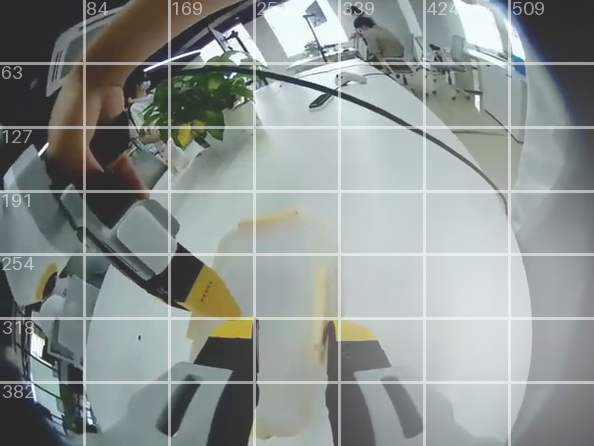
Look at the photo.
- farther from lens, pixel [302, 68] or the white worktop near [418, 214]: pixel [302, 68]
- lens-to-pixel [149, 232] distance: 8 centimeters
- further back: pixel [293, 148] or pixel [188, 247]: pixel [293, 148]
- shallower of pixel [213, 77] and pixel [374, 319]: pixel [374, 319]
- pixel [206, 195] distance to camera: 46 centimeters
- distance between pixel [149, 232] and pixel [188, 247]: 31 centimeters
